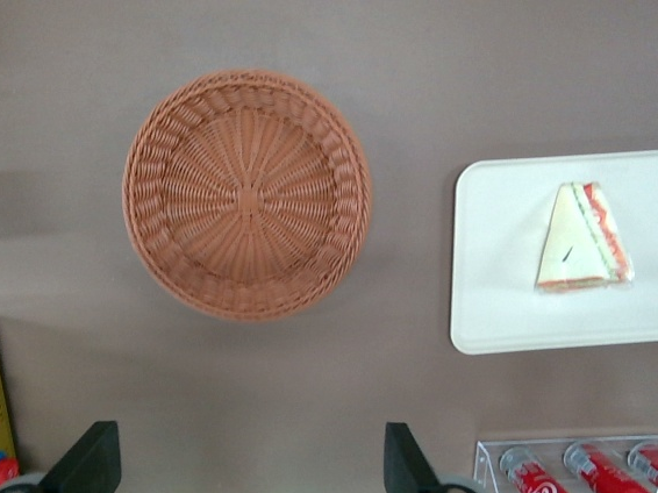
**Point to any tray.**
(496, 266)

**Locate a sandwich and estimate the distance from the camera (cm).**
(583, 237), 60.4 cm

